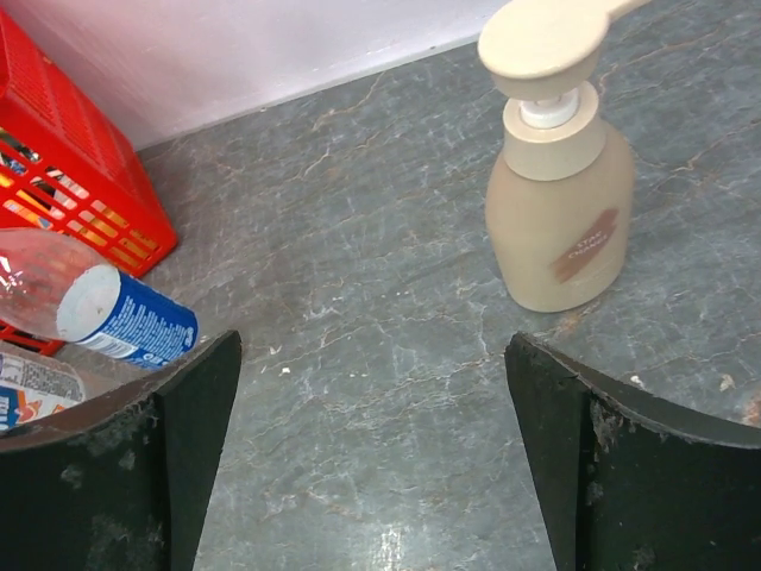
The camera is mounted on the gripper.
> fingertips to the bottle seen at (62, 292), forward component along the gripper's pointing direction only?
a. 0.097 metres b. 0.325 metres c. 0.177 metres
a. 0.097 metres
